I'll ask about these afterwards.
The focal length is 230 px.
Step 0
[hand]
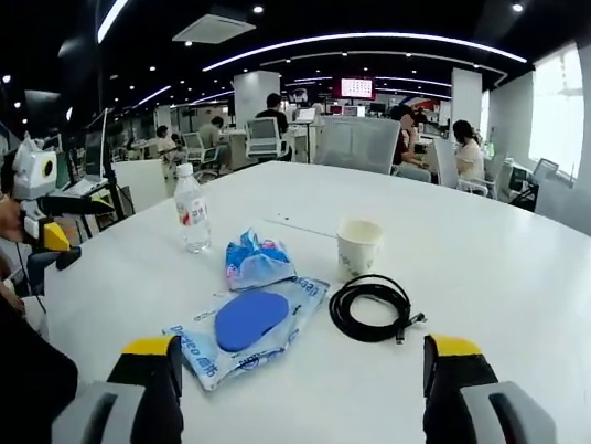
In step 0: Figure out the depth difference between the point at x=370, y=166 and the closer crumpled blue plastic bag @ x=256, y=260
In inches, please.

about 30 inches

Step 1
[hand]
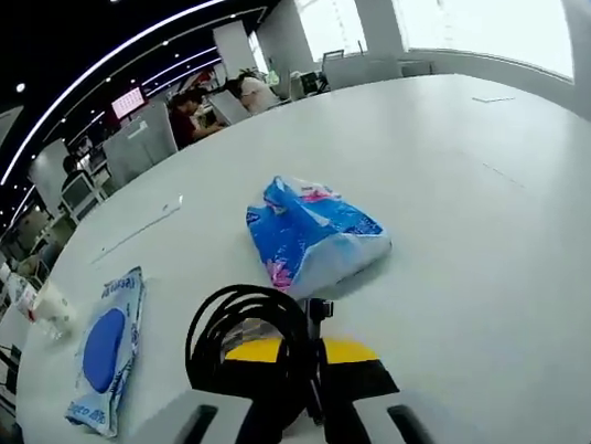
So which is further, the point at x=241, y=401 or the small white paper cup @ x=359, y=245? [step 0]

the small white paper cup @ x=359, y=245

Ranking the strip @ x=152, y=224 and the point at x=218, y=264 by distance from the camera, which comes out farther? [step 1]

the strip @ x=152, y=224

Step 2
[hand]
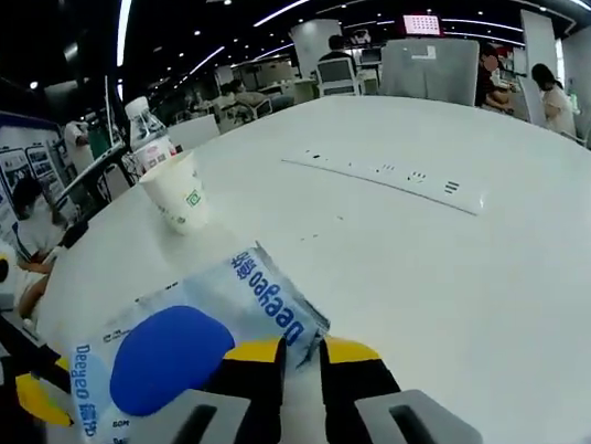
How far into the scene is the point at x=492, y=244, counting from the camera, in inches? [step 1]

about 6 inches

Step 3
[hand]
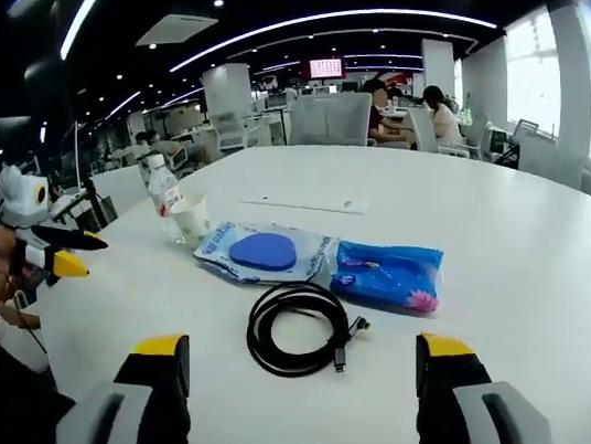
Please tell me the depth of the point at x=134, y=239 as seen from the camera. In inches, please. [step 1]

about 15 inches

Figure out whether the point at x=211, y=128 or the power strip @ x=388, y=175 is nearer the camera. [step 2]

the power strip @ x=388, y=175

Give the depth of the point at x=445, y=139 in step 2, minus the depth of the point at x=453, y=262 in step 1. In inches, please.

7 inches

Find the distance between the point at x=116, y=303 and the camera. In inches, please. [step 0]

about 12 inches

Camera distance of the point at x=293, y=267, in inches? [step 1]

about 7 inches

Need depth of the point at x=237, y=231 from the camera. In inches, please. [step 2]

about 10 inches

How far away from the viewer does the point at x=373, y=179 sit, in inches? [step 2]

about 10 inches

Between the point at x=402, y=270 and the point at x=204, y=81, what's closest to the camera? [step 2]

the point at x=402, y=270

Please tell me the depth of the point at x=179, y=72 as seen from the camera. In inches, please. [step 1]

about 169 inches

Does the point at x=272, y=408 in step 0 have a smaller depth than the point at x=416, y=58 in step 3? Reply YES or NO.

YES

